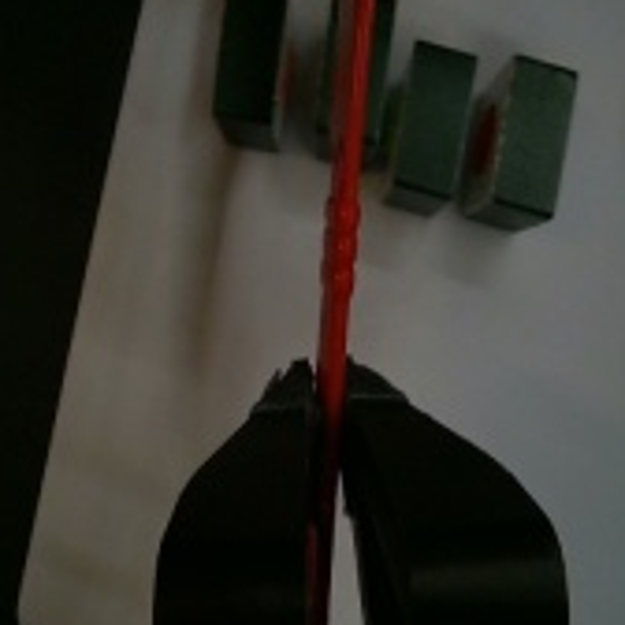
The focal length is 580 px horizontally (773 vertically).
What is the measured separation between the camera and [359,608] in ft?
0.749

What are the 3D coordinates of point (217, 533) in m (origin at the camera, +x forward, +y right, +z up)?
(0.075, -0.012, -0.022)

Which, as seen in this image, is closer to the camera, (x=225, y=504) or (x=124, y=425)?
(x=225, y=504)

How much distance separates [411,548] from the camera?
0.241ft

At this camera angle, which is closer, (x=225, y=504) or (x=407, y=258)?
(x=225, y=504)

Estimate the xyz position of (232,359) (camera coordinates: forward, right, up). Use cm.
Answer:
(22.5, -3.1, -1.4)

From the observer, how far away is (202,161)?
0.223 metres

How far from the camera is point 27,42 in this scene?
221mm

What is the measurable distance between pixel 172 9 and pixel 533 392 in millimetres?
179

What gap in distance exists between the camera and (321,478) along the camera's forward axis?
109mm

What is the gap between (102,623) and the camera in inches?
8.85

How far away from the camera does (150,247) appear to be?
223mm

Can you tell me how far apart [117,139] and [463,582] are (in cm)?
19.3

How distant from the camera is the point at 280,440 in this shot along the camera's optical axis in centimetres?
9.7

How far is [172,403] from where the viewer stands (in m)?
0.224

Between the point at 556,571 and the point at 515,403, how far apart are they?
6.44 inches

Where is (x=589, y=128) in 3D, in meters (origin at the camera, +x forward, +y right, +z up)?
(0.227, 0.107, 0.053)

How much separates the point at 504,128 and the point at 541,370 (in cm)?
7.8

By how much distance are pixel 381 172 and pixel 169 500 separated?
0.126 meters

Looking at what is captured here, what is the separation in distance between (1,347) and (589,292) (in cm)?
23.0
